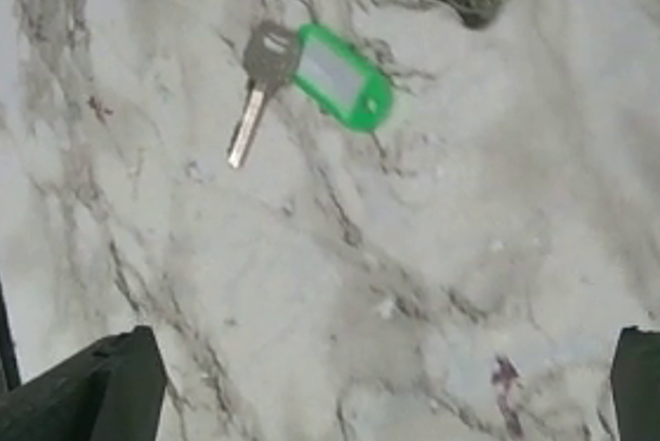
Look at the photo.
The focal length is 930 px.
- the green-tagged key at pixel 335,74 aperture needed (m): 0.022
